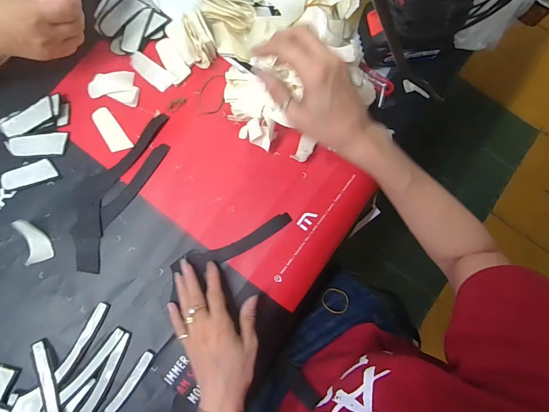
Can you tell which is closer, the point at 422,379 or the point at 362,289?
the point at 422,379

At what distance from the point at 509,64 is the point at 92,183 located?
1.510 metres

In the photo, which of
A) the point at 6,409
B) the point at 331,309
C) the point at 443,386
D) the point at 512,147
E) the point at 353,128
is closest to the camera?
the point at 443,386

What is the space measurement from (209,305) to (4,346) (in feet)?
0.859

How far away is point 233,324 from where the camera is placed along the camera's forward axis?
1.206 ft

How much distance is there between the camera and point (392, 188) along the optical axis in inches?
13.22

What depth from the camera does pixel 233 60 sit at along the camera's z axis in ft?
1.467

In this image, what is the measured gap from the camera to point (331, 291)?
548mm

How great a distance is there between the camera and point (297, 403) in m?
0.438

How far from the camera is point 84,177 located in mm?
420

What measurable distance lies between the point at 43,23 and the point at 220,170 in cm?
24.8

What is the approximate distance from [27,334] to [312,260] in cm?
37.0

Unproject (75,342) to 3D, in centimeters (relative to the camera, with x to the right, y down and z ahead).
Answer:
(-24.7, 17.0, 39.0)

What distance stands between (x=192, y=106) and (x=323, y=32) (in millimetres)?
202

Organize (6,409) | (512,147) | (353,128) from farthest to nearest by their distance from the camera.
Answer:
1. (512,147)
2. (6,409)
3. (353,128)

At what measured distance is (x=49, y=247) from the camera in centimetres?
40.4

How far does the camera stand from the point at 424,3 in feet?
1.234

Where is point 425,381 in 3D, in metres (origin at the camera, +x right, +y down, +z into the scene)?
(0.119, 0.138, 0.247)

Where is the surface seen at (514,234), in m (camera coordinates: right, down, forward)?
(0.933, 0.112, 1.220)

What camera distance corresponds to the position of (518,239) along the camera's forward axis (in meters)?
1.226

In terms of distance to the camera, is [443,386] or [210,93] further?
[210,93]

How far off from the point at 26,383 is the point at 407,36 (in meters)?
0.645

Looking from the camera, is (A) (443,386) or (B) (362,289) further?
(B) (362,289)
